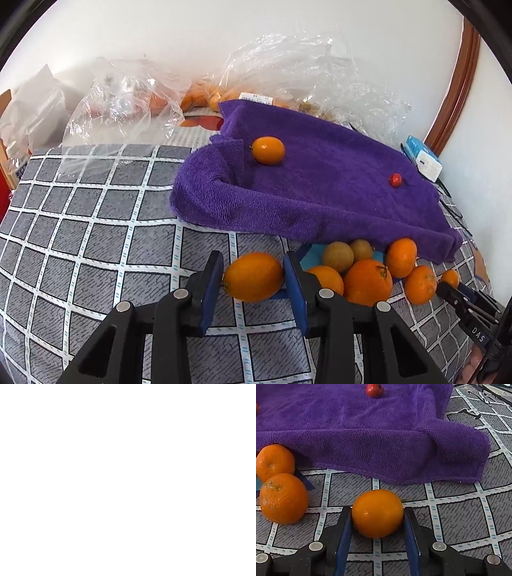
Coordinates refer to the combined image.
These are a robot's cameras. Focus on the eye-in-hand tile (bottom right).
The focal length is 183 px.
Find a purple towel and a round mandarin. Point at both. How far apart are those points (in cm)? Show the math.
Purple towel: at (344, 424), depth ≈ 20.0 cm
Round mandarin: at (378, 516), depth ≈ 10.0 cm
Difference in the image plane ≈ 8.3 cm
Depth difference = 20.0 - 10.0 = 10.0 cm
Distance = sqrt(difference in the image plane^2 + depth difference^2) = sqrt(8.3^2 + 10.0^2) = 13.0 cm
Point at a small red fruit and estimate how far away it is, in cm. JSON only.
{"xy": [374, 389], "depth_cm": 22.7}
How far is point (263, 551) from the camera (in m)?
0.11
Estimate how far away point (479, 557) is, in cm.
9.9
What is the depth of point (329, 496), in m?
0.15
